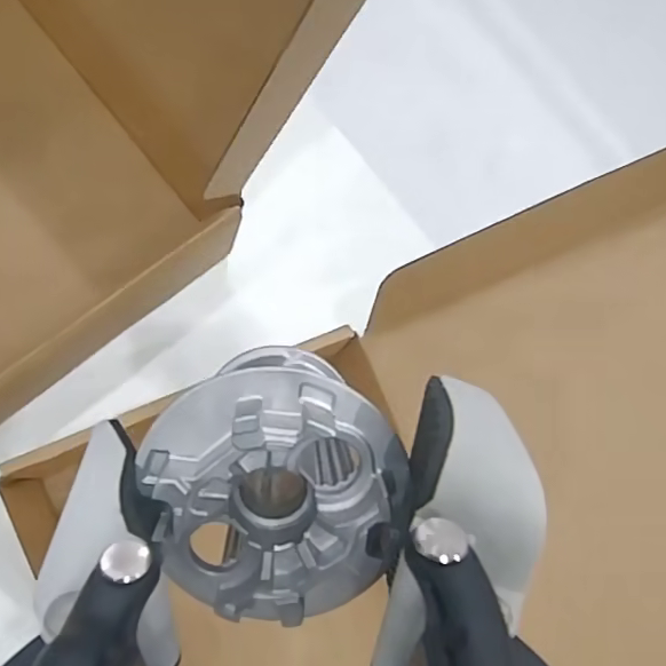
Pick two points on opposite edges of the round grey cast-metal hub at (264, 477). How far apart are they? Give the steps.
Actual span: about 5.4 cm
Edge pixels: (202, 383), (346, 601)
Apparent span = sqrt((346 - 202)^2 + (601 - 383)^2) = 261 px
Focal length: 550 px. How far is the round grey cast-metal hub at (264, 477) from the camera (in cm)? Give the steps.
Distance from the camera = focal length * actual span / apparent span = 550 * 5.4 / 261 = 11.4 cm
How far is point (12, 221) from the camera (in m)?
0.34
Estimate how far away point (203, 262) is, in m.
0.34
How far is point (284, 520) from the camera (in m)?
0.11
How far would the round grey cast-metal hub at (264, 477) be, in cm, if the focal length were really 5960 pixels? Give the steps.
Distance from the camera = focal length * actual span / apparent span = 5960 * 5.4 / 261 = 123.3 cm
